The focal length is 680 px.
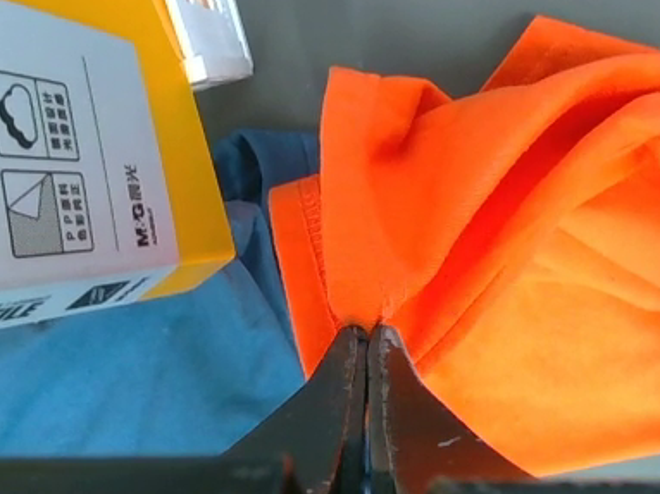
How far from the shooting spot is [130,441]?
0.28 metres

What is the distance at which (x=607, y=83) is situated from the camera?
9.09 inches

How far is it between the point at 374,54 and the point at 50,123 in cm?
16.0

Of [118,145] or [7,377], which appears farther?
[7,377]

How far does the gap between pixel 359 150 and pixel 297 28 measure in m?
0.09

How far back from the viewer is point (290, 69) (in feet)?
0.88

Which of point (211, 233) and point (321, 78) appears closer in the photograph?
point (211, 233)

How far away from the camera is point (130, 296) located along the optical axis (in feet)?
0.52

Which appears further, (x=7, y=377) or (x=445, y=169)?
(x=7, y=377)

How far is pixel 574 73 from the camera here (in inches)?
8.62

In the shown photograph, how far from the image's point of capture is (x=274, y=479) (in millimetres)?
38

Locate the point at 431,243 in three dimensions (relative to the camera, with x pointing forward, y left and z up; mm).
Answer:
(179, -27, 1)

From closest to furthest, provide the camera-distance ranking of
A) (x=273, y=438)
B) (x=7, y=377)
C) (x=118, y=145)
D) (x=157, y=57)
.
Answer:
(x=273, y=438) < (x=118, y=145) < (x=157, y=57) < (x=7, y=377)

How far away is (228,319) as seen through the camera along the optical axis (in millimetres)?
251

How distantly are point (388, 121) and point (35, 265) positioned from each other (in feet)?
0.43

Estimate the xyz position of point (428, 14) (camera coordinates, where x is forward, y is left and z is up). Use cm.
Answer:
(26.0, -3.8, 9.0)

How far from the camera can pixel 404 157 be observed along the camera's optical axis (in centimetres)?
21.5

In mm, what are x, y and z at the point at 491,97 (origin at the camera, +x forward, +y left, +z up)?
(219, -53, 49)

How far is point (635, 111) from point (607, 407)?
137mm

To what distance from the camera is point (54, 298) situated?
13.4 cm

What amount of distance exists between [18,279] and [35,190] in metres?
0.02

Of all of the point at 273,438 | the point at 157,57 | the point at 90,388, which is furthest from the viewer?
the point at 90,388

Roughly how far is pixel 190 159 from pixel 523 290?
0.16 metres
